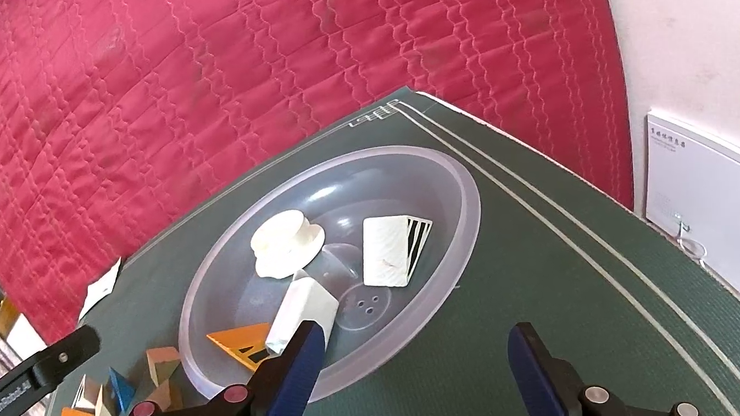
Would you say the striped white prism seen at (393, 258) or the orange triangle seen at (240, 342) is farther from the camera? striped white prism
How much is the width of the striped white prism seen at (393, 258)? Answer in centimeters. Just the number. 3.7
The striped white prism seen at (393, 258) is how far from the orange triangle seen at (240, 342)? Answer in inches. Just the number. 4.0
